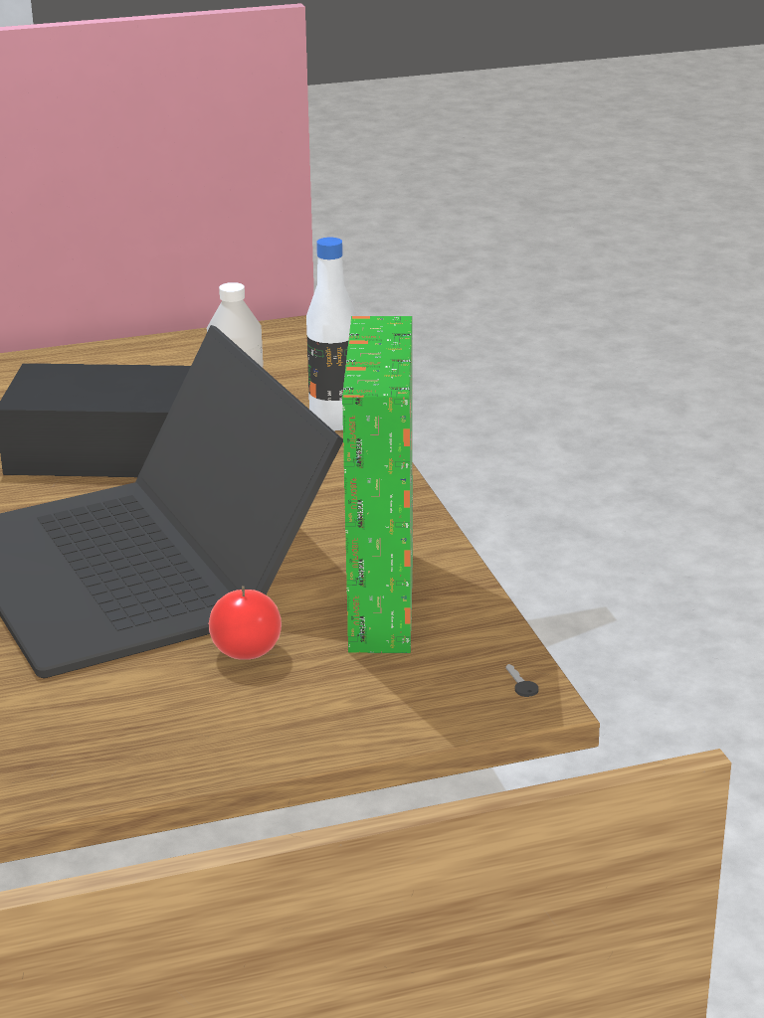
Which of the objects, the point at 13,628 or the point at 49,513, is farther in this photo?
the point at 49,513

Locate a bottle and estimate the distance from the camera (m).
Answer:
(328, 334), 2.115 m

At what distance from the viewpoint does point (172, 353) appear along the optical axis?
2.390 meters

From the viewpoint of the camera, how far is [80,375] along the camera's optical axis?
6.956 feet

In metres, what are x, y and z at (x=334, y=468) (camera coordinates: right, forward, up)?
(-0.055, 2.084, 0.047)

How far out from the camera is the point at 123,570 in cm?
185.6

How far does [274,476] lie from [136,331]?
0.704 m

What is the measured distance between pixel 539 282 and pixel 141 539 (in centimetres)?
279.5

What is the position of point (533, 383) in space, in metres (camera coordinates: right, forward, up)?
(0.340, 4.012, 0.282)

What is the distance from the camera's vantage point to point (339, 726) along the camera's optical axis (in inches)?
64.07

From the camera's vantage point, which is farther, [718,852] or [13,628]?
[13,628]

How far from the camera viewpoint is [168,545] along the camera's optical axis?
1.901 metres

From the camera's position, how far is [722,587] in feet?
10.556

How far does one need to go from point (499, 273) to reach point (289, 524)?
2951mm

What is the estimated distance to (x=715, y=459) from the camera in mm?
3666

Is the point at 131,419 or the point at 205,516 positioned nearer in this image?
the point at 205,516

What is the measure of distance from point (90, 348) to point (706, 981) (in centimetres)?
128.2

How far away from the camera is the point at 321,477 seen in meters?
1.748

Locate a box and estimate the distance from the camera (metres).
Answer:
(85,418), 2.037 metres
